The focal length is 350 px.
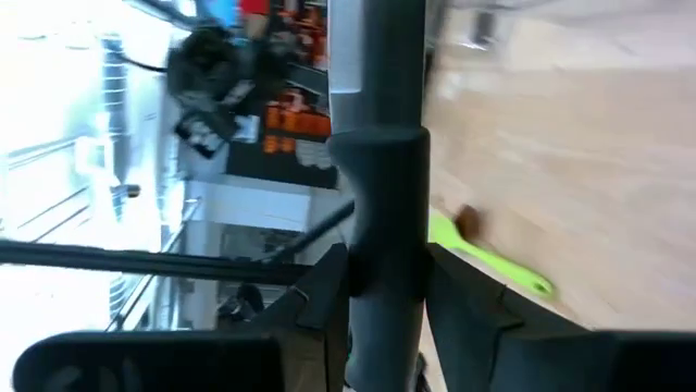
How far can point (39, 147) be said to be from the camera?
2.909 m

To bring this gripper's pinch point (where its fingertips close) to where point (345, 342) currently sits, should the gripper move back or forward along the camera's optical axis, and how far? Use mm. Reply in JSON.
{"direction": "back", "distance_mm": 29}

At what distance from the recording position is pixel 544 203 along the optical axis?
32.3 cm

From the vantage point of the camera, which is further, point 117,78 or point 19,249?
point 117,78

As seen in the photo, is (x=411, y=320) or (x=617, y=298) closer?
(x=411, y=320)

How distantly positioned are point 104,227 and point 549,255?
171.82 inches

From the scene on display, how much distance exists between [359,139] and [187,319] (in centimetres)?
584.0

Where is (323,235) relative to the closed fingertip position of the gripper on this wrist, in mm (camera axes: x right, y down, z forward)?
(-60, 55, 559)

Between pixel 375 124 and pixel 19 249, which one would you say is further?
pixel 19 249

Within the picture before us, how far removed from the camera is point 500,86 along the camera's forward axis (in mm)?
411

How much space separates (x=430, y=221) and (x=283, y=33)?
0.334m

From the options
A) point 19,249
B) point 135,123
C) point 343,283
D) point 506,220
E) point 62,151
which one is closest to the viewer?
point 343,283

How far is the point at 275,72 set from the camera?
397 millimetres

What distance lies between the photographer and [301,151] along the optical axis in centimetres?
272.5

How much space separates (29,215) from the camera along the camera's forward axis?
2887 millimetres

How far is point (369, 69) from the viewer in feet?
0.251

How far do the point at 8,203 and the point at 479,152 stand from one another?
11.824ft

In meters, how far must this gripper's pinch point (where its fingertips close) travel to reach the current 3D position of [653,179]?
0.232

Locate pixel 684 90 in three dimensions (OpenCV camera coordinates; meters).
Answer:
(0.214, -0.068, 0.222)

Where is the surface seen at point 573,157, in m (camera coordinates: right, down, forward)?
(0.192, -0.034, 0.297)

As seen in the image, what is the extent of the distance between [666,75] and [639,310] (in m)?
0.159

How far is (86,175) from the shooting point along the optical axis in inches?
138.60

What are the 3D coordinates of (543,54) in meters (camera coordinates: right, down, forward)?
(0.194, -0.142, 0.348)

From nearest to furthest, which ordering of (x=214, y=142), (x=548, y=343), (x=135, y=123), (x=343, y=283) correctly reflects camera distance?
1. (x=548, y=343)
2. (x=343, y=283)
3. (x=214, y=142)
4. (x=135, y=123)

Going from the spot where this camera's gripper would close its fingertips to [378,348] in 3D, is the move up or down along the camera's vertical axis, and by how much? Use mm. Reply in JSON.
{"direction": "down", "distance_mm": 24}

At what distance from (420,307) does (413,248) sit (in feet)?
0.063

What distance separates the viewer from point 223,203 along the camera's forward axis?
494.1 cm
